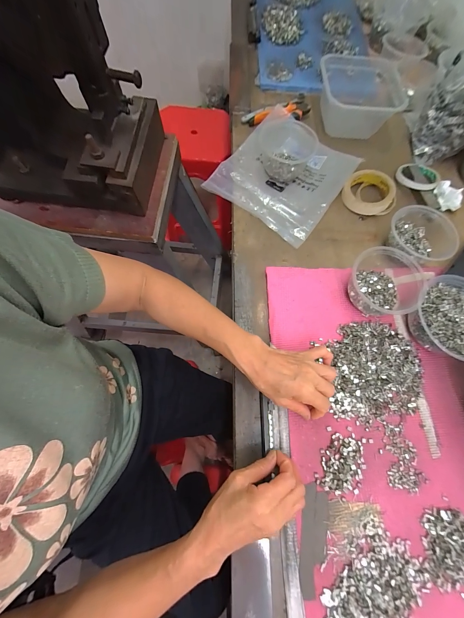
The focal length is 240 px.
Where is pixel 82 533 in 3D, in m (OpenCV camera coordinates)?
(-0.262, 0.401, 0.418)

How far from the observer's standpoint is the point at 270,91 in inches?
23.85

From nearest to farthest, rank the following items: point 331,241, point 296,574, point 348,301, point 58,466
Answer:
point 58,466 → point 296,574 → point 348,301 → point 331,241

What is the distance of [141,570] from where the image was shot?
25.2 centimetres

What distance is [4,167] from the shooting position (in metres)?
0.494

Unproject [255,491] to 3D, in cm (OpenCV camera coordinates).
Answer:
(2.7, 20.0, 25.0)

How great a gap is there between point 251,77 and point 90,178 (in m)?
0.476

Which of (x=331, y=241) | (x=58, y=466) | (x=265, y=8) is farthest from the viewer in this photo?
(x=265, y=8)

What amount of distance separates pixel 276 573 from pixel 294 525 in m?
0.060

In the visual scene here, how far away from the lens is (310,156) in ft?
1.703

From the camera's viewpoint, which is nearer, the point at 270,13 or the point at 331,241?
the point at 331,241

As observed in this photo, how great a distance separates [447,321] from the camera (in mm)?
338

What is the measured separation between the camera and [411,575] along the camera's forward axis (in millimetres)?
270

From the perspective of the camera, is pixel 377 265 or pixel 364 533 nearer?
pixel 364 533

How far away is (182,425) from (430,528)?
1.513 feet

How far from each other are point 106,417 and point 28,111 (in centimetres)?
50.8

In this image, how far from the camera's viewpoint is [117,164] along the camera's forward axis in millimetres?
447

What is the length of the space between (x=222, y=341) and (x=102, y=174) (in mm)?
379

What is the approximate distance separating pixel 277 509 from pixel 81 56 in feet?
2.007

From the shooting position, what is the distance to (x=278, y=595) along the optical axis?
275 millimetres

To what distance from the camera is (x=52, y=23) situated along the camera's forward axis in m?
0.321

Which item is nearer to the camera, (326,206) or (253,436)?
(253,436)

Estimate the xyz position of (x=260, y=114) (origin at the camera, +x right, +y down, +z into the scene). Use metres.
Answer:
(0.068, -0.425, 0.553)
